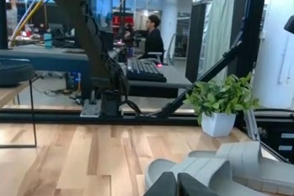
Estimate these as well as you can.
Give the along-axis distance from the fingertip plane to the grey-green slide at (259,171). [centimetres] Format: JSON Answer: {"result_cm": 31.8}
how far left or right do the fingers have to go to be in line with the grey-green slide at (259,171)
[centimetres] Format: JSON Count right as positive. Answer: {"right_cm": 17.2}
